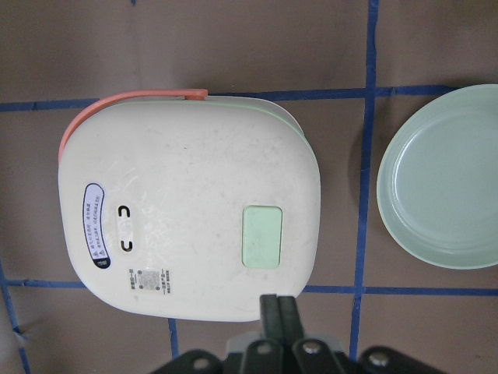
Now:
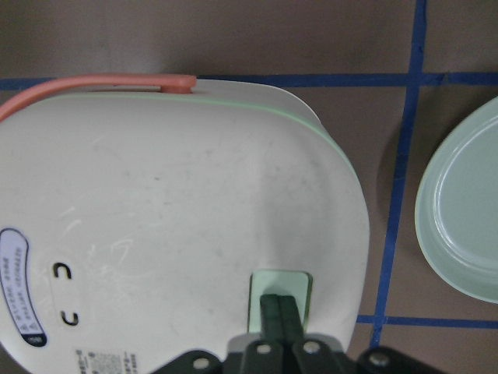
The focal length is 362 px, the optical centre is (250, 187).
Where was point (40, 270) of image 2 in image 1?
[110, 211]
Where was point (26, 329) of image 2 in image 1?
[96, 255]
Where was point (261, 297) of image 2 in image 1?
[250, 225]
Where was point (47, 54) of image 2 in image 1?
[93, 80]
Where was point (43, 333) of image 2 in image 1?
[108, 258]
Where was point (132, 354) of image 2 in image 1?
[167, 271]
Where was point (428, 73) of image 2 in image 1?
[380, 87]
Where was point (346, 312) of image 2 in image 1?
[306, 235]
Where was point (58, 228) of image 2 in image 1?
[123, 182]
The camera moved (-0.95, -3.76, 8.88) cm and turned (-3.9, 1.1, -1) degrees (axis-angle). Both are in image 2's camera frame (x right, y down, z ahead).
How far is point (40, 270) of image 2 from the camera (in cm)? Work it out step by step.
Same point in image 1: (110, 211)
Lens distortion: small
Without the rotation = (110, 211) rotated by (3.9, -1.1, 1) degrees = (102, 184)
Disparity in y = 184 − 270 = -86 px
Pixels from centre = 184 − 187 = -3 px
Depth = (focal length × move down − pixels from centre × move ahead) ÷ disparity = (362 × (-3.76) − (-3) × 8.88) ÷ (-86) = (-1361.12 − (-26.64)) ÷ (-86) = -1334.48 ÷ (-86) = 15.5 cm
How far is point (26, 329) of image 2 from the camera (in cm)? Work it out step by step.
Same point in image 1: (96, 255)
Lens distortion: small
Without the rotation = (96, 255) rotated by (3.9, -1.1, 1) degrees = (88, 227)
Disparity in y = 227 − 329 = -102 px
Pixels from centre = 227 − 187 = 40 px
Depth = (focal length × move down − pixels from centre × move ahead) ÷ disparity = (362 × (-3.76) − 40 × 8.88) ÷ (-102) = (-1361.12 − 355.2) ÷ (-102) = -1716.32 ÷ (-102) = 16.8 cm
